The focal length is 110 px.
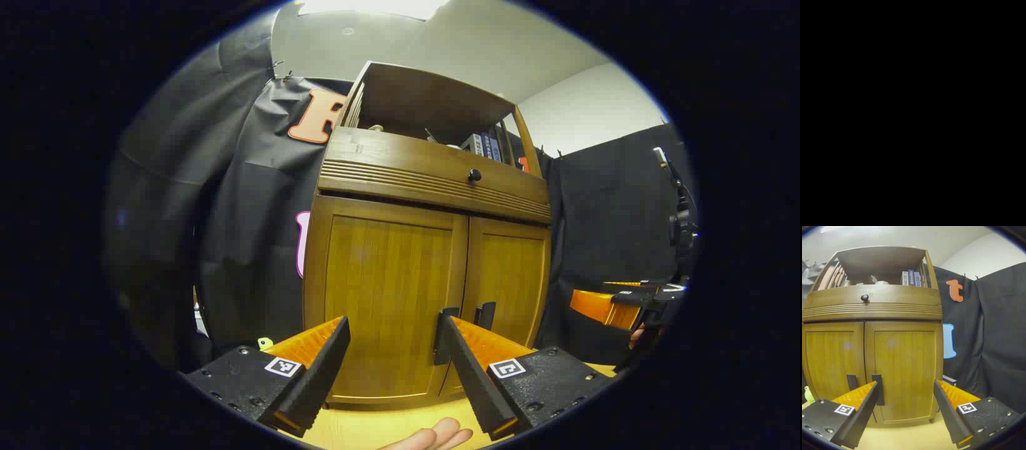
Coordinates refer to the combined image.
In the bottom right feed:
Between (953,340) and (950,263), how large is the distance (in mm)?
1565

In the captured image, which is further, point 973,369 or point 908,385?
point 973,369

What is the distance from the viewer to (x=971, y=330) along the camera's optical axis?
105.8 centimetres

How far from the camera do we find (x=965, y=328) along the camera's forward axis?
1.090 m

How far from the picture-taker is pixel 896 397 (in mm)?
347

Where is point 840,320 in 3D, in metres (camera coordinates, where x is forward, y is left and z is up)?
(0.309, 0.262, 0.074)

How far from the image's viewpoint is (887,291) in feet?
1.162

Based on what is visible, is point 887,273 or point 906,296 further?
point 887,273

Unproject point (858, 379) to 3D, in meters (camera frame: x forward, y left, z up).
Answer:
(0.310, 0.190, -0.165)

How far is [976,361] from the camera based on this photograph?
3.664ft

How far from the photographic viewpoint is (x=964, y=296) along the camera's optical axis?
3.553 ft

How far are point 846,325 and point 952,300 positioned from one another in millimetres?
1107

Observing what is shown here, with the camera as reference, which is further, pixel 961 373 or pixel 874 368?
pixel 961 373

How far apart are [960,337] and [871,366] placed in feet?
3.295

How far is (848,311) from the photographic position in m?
0.311

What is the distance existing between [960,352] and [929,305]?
889 mm

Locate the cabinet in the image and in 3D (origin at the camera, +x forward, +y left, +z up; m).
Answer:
(872, 305), at (0.336, 0.145, 0.129)

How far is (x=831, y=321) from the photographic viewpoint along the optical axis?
11.73 inches
